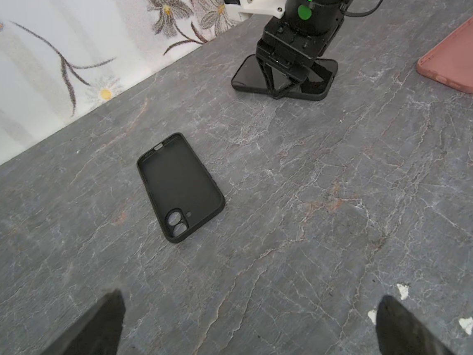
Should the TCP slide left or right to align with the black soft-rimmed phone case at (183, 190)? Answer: left
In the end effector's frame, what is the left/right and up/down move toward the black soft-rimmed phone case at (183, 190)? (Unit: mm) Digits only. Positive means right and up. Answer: -76, -108
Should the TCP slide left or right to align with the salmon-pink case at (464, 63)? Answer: right
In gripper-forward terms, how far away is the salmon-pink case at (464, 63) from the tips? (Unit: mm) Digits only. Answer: 271
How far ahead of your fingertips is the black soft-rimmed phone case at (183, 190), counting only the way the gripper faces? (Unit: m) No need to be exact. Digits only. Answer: 0.22
